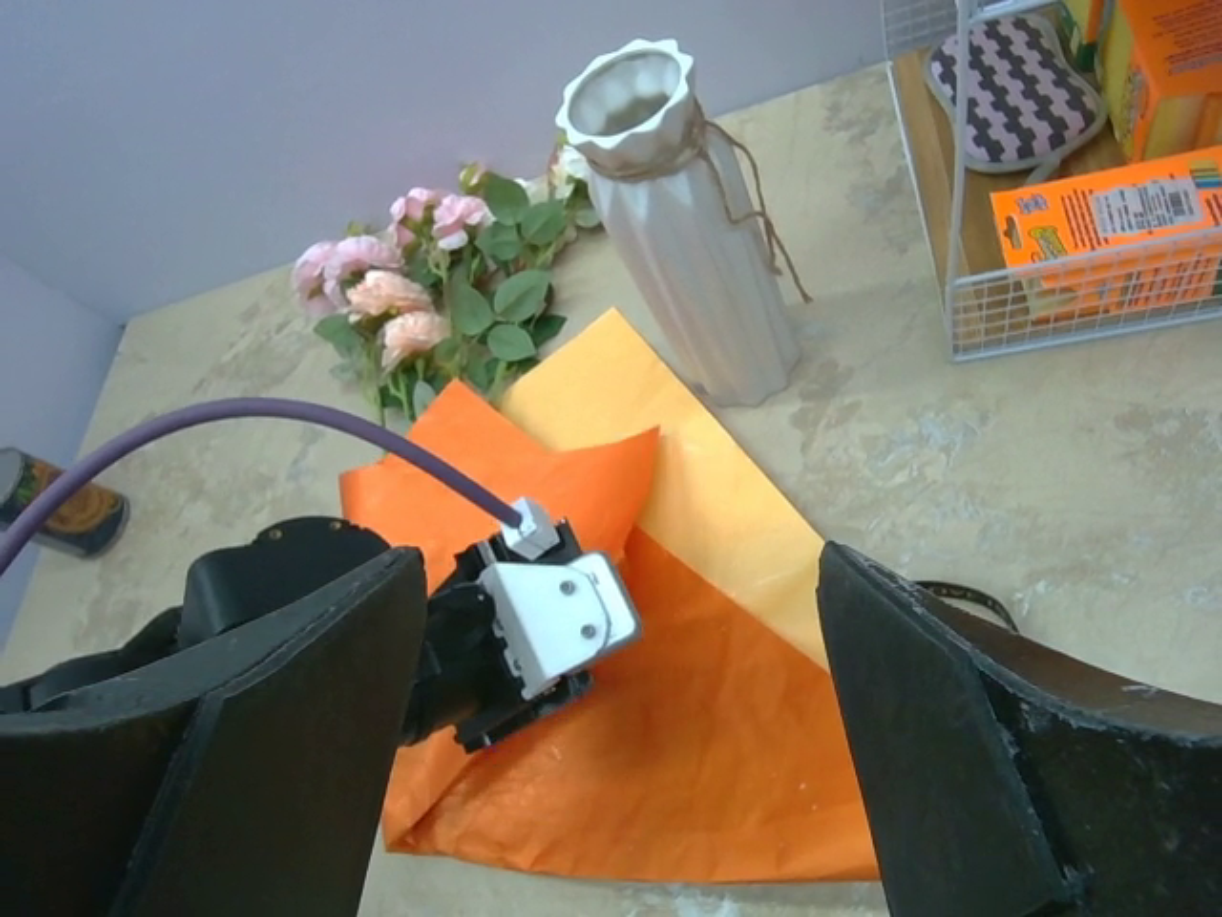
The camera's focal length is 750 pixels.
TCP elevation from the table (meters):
0.323
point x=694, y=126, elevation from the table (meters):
0.219
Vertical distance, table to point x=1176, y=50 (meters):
0.093
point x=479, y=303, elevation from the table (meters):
0.041
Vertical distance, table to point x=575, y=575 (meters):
0.185
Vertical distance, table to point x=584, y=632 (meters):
0.179
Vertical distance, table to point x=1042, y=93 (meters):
0.033
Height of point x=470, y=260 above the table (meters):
0.049
